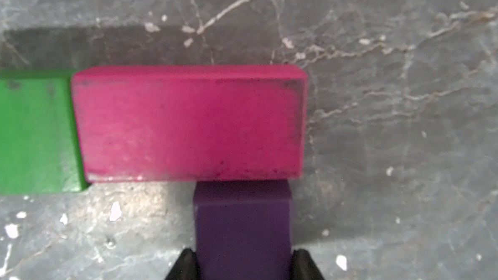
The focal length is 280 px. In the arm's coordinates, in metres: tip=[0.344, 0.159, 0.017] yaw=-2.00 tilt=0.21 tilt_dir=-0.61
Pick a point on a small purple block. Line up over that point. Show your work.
Small purple block: pixel (242, 212)
Going straight down, the gripper lands at: (250, 261)
Error right in the image ≈ -0.003 m
Error up in the image ≈ 0.023 m
Image right, in the arm's axes = (cos(yaw), sin(yaw)) = (cos(-2.00), sin(-2.00)) = (-0.416, -0.909)
Image up, in the arm's axes = (-sin(yaw), cos(yaw)) = (0.909, -0.416)
Move = error right · image right + error up · image up = -0.003 · (-0.416, -0.909) + 0.023 · (0.909, -0.416) = (0.022, -0.007) m
New position = tip + move = (0.344, 0.159) + (0.022, -0.007) = (0.366, 0.152) m
Length of the move = √(0.022² + (-0.007)²) = 0.023 m
Lined up before the move (within 0.02 m)? 0.023 ≥ 0.02, so no
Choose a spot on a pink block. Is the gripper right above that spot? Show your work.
Pink block: pixel (203, 122)
Going straight down, the gripper lands at: (250, 261)
Error right in the image ≈ -0.014 m
Error up in the image ≈ 0.049 m
Image right, in the arm's axes = (cos(yaw), sin(yaw)) = (cos(-2.00), sin(-2.00)) = (-0.416, -0.909)
Image up, in the arm's axes = (-sin(yaw), cos(yaw)) = (0.909, -0.416)
Move = error right · image right + error up · image up = -0.014 · (-0.416, -0.909) + 0.049 · (0.909, -0.416) = (0.050, -0.008) m
New position = tip + move = (0.344, 0.159) + (0.050, -0.008) = (0.394, 0.151) m
Length of the move = √(0.050² + (-0.008)²) = 0.051 m
Lined up (within 0.02 m)? 0.051 ≥ 0.02, so no
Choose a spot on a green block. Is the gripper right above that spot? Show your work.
Green block: pixel (13, 106)
Going straight down, the gripper lands at: (250, 261)
Error right in the image ≈ -0.060 m
Error up in the image ≈ 0.053 m
Image right, in the arm's axes = (cos(yaw), sin(yaw)) = (cos(-2.00), sin(-2.00)) = (-0.416, -0.909)
Image up, in the arm's axes = (-sin(yaw), cos(yaw)) = (0.909, -0.416)
Move = error right · image right + error up · image up = -0.060 · (-0.416, -0.909) + 0.053 · (0.909, -0.416) = (0.073, 0.032) m
New position = tip + move = (0.344, 0.159) + (0.073, 0.032) = (0.417, 0.191) m
Length of the move = √(0.073² + 0.032²) = 0.080 m
Lined up (within 0.02 m)? 0.080 ≥ 0.02, so no
